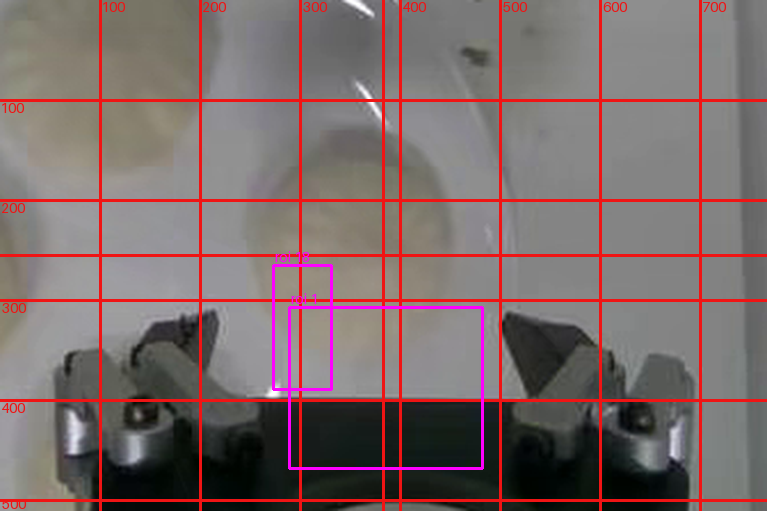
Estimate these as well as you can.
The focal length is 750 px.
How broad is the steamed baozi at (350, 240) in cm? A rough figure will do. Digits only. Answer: 9
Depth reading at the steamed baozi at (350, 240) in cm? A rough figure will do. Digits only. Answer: 32
